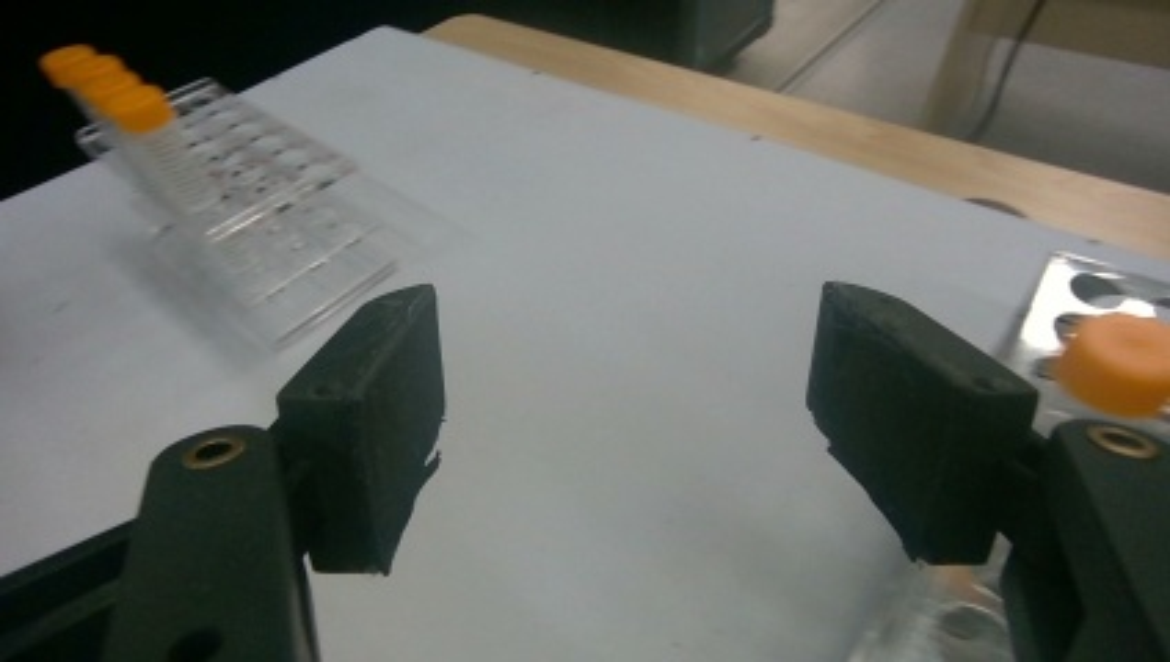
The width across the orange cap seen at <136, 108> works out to 2.1 centimeters.
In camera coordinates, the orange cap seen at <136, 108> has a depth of 24.1 centimeters.
